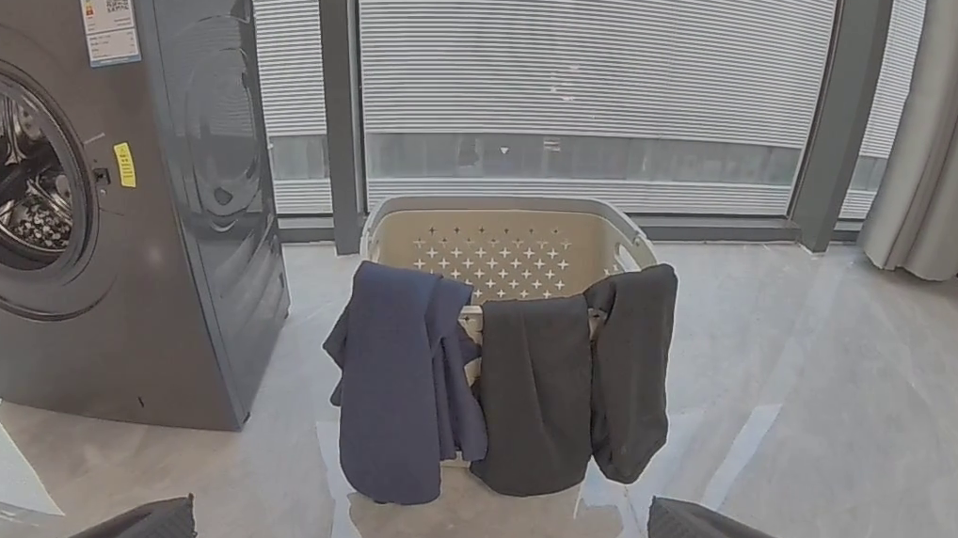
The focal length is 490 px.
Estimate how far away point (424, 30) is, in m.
1.191
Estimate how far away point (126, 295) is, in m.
0.630
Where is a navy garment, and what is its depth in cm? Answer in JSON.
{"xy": [410, 411], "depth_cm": 56.6}
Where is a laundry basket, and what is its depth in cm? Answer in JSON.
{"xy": [498, 245], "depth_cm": 79.3}
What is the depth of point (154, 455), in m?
0.732
